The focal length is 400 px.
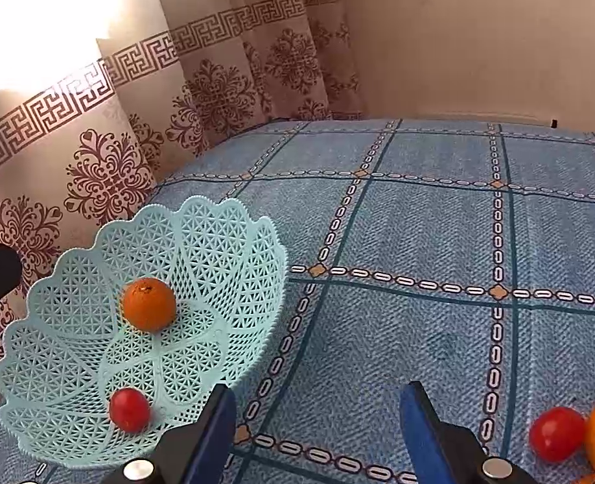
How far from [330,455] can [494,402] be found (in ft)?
0.30

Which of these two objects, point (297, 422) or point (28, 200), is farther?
point (28, 200)

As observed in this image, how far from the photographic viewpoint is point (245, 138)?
0.53 metres

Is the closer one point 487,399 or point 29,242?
point 487,399

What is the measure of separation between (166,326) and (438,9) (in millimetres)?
1053

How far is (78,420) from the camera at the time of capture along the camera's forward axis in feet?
0.70

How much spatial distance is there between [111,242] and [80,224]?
196mm

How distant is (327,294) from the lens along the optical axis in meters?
0.27

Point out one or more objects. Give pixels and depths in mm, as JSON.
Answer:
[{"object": "red tomato", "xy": [557, 433], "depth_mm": 138}, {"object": "basket", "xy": [76, 316], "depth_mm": 282}]

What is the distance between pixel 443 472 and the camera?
0.07 m

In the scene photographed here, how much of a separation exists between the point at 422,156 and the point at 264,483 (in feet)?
1.10

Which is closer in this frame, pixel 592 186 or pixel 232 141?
pixel 592 186

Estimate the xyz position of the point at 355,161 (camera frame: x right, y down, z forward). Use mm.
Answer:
(59, -83, 402)

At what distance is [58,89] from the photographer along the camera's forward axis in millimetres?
367

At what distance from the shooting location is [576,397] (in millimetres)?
167

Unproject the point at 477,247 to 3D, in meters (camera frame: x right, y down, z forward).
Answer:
(0.131, 0.002, 0.272)

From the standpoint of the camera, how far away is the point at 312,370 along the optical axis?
22.7 centimetres

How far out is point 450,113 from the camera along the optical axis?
1.09 meters
